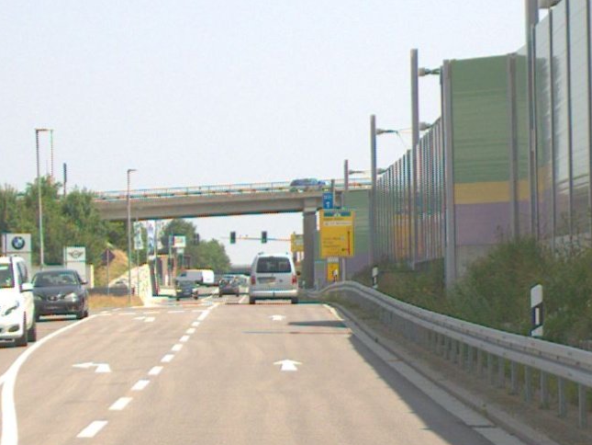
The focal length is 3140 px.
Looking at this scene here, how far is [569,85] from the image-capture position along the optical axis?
6754cm

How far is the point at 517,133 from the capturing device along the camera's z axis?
252ft

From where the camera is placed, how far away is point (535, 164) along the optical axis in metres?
76.2

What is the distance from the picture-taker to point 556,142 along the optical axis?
7072cm
